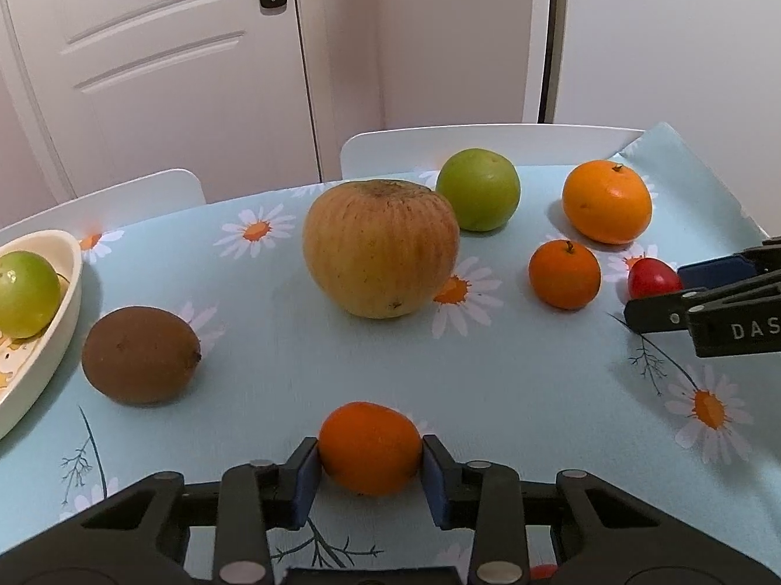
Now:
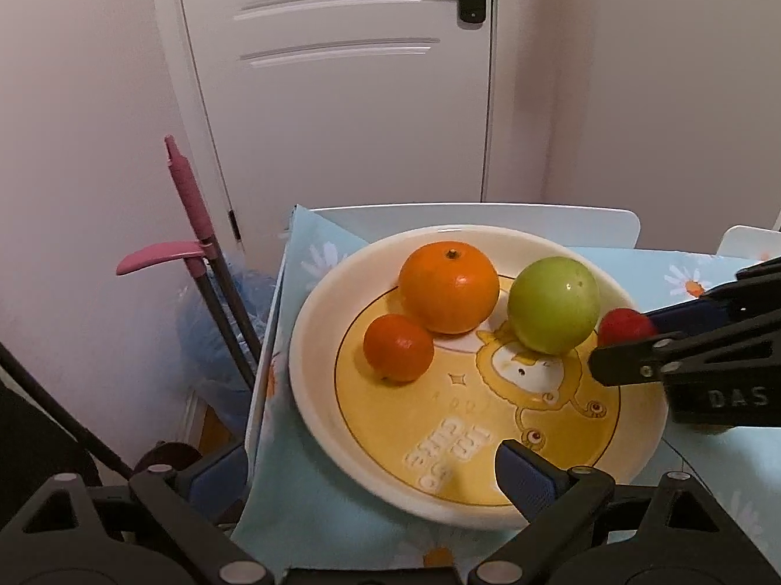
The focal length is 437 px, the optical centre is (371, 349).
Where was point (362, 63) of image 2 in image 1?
[177, 70]
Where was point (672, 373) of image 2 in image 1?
on the gripper
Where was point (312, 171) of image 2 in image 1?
hidden
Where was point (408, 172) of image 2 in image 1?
[241, 166]
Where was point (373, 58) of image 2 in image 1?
[186, 63]
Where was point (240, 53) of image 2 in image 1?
[72, 84]
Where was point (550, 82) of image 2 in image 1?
[369, 49]
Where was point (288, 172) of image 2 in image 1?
hidden
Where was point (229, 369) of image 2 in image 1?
hidden
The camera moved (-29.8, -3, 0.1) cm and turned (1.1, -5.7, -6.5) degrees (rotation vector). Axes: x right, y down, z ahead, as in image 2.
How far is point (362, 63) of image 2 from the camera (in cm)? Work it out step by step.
Same point in image 1: (177, 70)
Lens distortion: too large to triangulate
Estimated depth ≈ 90.6 cm
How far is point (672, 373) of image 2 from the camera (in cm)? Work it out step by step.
Same point in image 1: it moves with the camera, so can't triangulate
Estimated depth ≈ 10.8 cm
